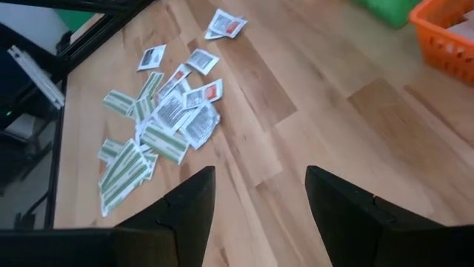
> How far ahead of your fingertips is the green basket seen at (392, 10), counting only the way the gripper faces?
a. 9.4 cm
b. 14.9 cm
c. 23.5 cm
b. 14.9 cm
> Left or right: where is the orange basket seen at (446, 48) relative to the jaws?
a. left
b. right
b. right
> You're looking through the wrist camera. How would you move to aim straight at the green basket seen at (392, 10)?
a. right by 12.9 cm and up by 8.4 cm
b. left by 12.9 cm and up by 8.4 cm
c. left by 12.9 cm and down by 8.4 cm
d. right by 12.9 cm and down by 8.4 cm
a. right by 12.9 cm and up by 8.4 cm
